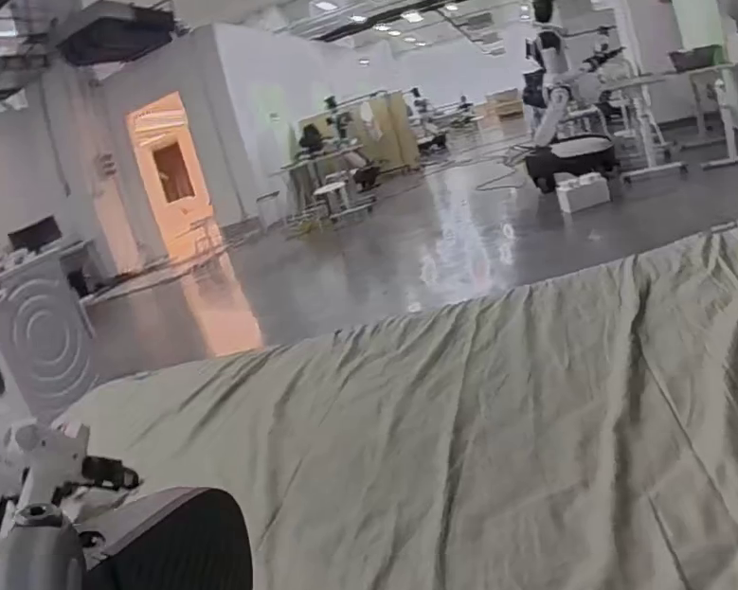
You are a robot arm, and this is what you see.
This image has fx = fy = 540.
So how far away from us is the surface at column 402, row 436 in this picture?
~67.6 cm
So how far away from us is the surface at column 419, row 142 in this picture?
~682.4 cm
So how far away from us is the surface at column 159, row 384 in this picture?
~122.8 cm
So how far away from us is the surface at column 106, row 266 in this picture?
~714.3 cm
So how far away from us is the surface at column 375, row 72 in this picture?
~713.0 cm
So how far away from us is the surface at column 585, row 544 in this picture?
~40.2 cm
